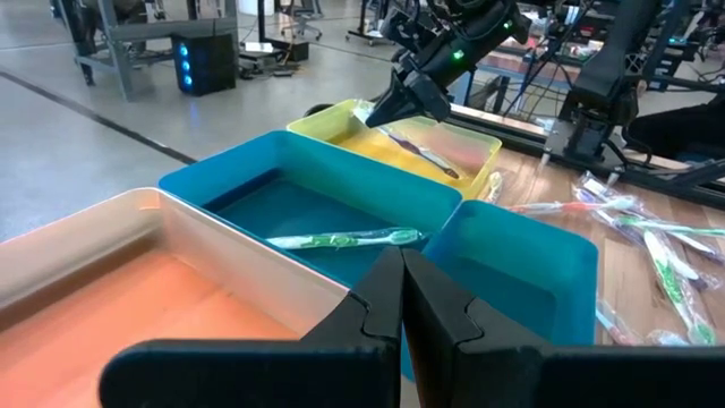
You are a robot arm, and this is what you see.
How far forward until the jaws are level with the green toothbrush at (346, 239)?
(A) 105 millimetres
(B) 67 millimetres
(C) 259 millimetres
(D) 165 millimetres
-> C
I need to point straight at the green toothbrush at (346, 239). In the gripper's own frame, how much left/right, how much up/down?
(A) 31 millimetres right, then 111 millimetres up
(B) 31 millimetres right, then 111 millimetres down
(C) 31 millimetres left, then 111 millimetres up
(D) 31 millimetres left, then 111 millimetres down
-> D
